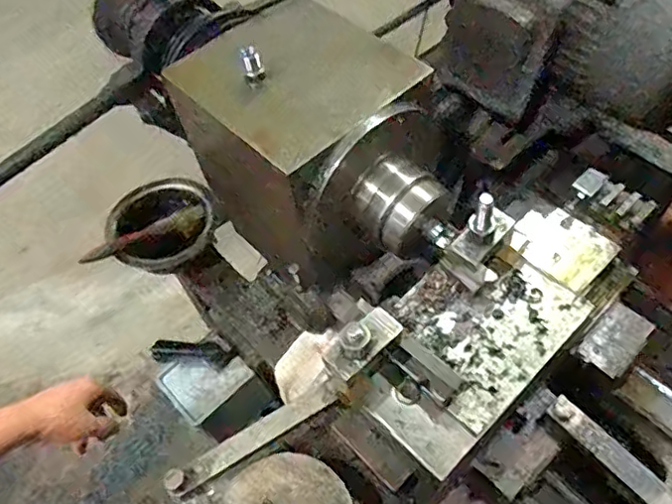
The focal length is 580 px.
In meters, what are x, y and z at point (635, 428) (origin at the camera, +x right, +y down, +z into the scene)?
(0.243, 0.143, 0.464)

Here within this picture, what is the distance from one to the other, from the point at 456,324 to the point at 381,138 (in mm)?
153

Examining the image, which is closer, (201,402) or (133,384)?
(201,402)

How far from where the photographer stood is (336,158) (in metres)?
0.429

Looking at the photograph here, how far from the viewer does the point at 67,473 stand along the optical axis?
1.364 m

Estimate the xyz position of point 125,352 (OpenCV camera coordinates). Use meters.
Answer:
(-0.572, 0.274, 1.613)

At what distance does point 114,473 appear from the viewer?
134.4 centimetres

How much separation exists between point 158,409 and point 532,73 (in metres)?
1.194

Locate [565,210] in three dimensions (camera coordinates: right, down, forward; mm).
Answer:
(212, -38, 525)

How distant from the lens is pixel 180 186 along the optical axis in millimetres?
742

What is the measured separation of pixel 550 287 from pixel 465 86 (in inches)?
10.97

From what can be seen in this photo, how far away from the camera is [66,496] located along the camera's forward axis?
1.313m

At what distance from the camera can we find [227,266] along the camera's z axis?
0.734 meters

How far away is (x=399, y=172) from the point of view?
45.6 centimetres

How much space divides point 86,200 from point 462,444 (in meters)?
1.637

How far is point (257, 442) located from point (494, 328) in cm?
19.4

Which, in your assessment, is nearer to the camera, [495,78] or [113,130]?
[495,78]

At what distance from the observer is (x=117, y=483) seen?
132.6 centimetres

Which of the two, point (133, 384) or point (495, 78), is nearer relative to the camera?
point (495, 78)

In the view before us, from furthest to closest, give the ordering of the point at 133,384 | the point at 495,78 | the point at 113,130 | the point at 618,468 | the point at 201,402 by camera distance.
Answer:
the point at 113,130 → the point at 133,384 → the point at 201,402 → the point at 495,78 → the point at 618,468

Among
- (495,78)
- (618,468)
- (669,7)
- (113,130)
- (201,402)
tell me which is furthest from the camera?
(113,130)

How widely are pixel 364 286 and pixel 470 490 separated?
211 mm

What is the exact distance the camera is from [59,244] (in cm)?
179.5
